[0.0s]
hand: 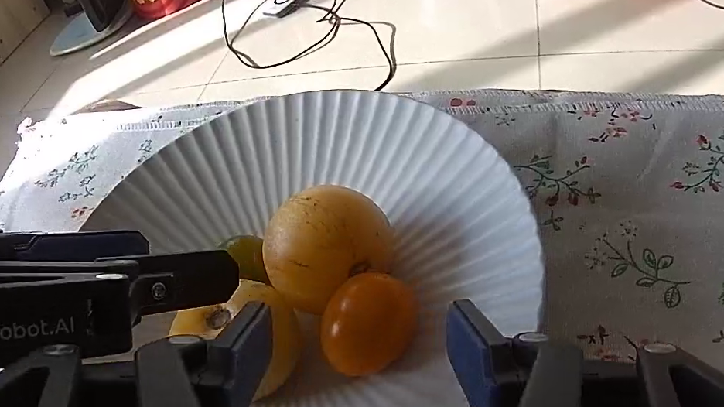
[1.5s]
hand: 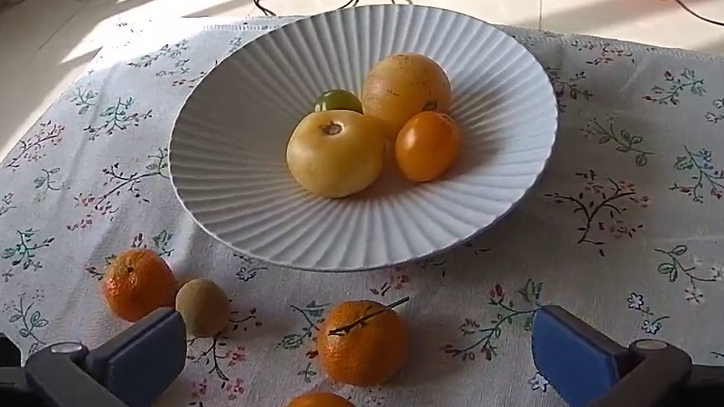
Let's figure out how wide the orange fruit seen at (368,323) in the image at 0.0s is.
3.2 centimetres
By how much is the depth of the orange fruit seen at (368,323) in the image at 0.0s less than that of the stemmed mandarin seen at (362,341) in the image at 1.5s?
3.4 centimetres
